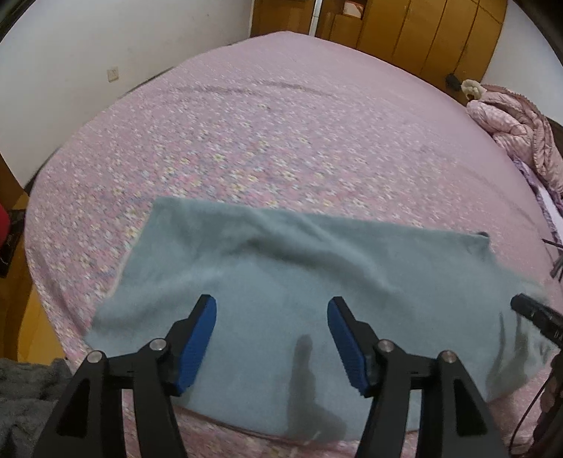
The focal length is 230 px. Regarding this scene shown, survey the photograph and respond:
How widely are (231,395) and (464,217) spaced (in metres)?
0.320

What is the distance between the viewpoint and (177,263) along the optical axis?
0.140m

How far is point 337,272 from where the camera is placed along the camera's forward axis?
0.154m

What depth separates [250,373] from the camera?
11.1 cm

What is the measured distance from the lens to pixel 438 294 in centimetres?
16.0

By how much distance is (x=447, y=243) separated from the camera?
18.1 cm

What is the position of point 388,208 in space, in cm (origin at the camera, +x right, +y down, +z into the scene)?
(10.3, -2.1, 20.4)

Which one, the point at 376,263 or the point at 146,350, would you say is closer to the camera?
the point at 146,350

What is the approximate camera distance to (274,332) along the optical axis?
0.127 meters

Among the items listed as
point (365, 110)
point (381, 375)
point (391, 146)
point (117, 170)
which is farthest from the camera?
point (365, 110)

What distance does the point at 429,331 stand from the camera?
14.1 cm

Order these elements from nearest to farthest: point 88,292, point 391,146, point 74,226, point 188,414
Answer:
point 188,414 → point 88,292 → point 74,226 → point 391,146

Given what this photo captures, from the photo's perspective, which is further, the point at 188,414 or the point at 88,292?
the point at 88,292

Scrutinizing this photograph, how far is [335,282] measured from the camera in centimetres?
15.0

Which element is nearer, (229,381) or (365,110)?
(229,381)

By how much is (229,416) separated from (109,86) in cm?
148.2

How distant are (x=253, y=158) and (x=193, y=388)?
0.191 meters

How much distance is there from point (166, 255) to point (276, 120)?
20.0 cm

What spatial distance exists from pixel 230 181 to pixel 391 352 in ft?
0.550

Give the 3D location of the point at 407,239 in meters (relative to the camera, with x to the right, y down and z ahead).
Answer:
(0.112, 0.008, 0.182)

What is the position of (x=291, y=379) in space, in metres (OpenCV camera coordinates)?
(0.007, 0.087, 0.113)

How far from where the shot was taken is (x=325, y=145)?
24.1 cm

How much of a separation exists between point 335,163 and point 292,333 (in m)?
0.169
